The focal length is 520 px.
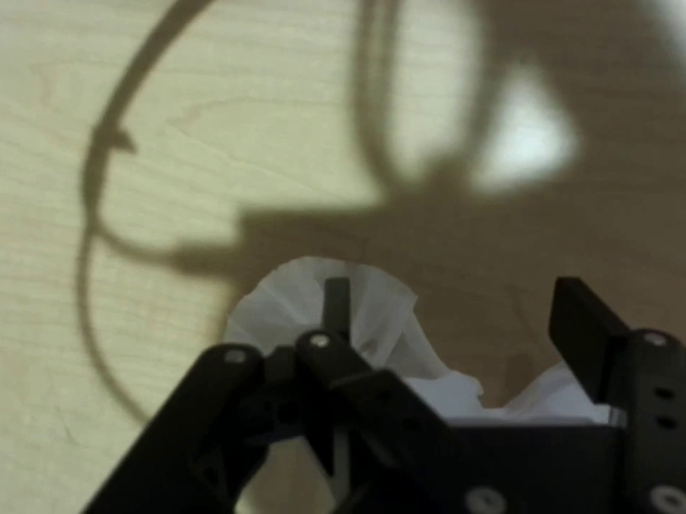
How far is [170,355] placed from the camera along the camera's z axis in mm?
228

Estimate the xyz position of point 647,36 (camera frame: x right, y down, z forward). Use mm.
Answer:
(101, -73, 170)

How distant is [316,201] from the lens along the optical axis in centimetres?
20.5

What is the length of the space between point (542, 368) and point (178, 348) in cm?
14.8

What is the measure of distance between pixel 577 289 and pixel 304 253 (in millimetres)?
102

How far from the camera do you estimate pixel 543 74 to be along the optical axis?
179mm

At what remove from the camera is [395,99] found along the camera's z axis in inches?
7.58

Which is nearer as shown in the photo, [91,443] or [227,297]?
[227,297]

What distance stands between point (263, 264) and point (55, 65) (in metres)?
0.123

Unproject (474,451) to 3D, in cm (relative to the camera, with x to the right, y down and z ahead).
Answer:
(2.0, 3.0, 8.0)

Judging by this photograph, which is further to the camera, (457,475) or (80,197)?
(80,197)

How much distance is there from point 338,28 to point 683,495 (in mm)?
178

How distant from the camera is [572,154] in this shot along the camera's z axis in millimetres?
180

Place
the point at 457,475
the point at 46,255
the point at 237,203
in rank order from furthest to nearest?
1. the point at 46,255
2. the point at 237,203
3. the point at 457,475

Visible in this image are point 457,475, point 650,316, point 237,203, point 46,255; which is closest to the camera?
point 457,475

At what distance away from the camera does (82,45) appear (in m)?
0.222

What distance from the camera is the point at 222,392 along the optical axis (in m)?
0.104

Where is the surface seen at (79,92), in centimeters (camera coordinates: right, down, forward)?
(-11.0, -6.9, 22.4)

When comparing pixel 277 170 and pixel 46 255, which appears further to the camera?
pixel 46 255

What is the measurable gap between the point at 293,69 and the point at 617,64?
0.114 m

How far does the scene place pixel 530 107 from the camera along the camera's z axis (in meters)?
0.181

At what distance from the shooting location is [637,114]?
174 millimetres

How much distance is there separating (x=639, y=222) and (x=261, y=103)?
145 millimetres
